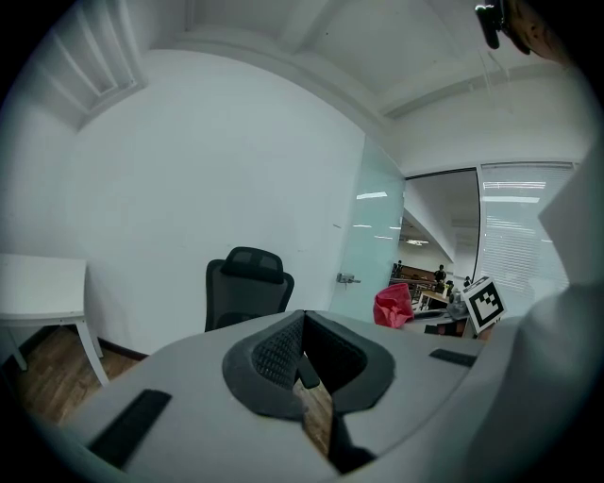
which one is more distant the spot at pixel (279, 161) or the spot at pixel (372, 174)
spot at pixel (372, 174)
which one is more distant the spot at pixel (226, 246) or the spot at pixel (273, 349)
spot at pixel (226, 246)
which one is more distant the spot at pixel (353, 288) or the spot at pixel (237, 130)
spot at pixel (353, 288)
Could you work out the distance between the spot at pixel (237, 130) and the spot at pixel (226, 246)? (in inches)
30.7
